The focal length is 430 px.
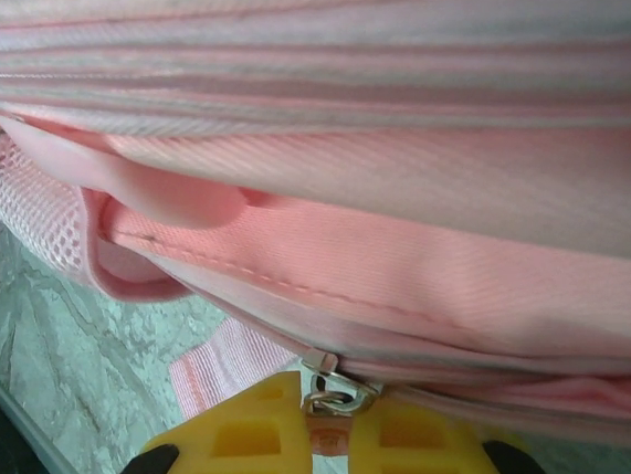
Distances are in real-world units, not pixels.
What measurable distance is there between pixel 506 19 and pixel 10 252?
0.336 meters

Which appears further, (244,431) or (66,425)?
(66,425)

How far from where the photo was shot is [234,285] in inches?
3.06

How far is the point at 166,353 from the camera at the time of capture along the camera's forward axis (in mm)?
176

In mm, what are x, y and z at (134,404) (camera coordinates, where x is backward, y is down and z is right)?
(-188, 73, -79)

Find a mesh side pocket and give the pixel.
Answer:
(23, 202)

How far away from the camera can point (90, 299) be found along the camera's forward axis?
22.0cm

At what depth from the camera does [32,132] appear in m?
0.073

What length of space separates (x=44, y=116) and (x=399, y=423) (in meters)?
0.077

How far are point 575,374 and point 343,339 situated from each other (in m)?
0.037

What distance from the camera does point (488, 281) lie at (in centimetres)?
6.3

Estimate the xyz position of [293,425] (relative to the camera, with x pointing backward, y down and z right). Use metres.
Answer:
(-0.070, 0.030, -0.004)

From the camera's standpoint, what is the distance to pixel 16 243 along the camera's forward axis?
0.941 ft

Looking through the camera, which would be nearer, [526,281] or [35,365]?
[526,281]

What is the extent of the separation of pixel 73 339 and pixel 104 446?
0.192 feet

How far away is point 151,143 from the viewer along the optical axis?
64 mm

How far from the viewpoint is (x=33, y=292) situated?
0.264 metres

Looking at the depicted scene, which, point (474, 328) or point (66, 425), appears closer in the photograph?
point (474, 328)
